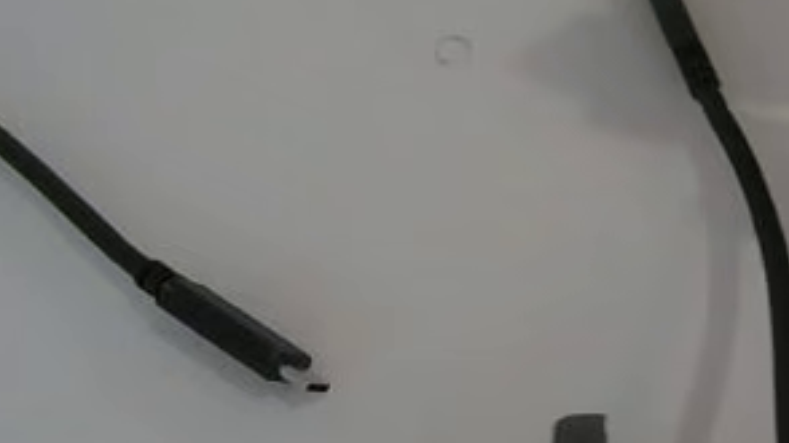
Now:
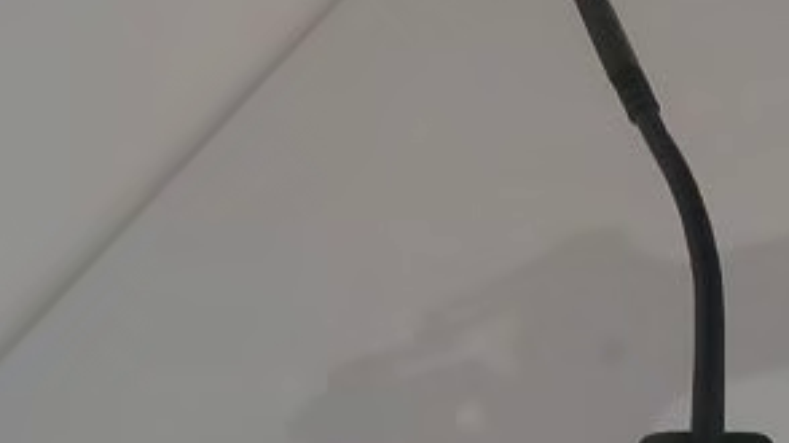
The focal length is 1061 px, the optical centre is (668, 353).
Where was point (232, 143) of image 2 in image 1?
out of view
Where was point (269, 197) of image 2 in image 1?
out of view
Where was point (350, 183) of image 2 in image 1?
out of view
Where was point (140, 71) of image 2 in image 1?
out of view
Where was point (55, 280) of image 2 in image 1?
out of view
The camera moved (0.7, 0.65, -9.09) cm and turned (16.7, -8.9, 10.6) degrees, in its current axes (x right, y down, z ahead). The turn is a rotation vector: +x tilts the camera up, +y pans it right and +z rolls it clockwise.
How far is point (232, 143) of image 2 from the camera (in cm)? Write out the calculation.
In image 1: out of view, so can't triangulate
Estimated depth ≈ 45.9 cm
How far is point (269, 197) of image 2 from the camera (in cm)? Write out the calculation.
In image 1: out of view, so can't triangulate
Estimated depth ≈ 42.3 cm
